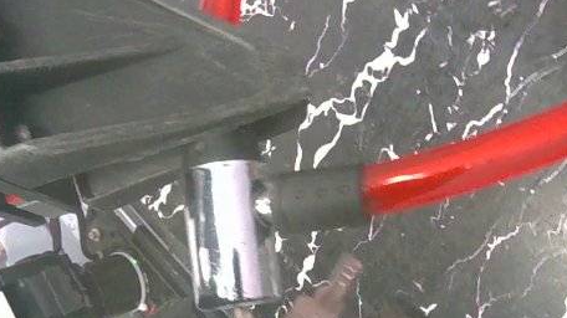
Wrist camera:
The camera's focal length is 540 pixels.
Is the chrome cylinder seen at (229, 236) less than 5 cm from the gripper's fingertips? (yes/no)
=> Yes.
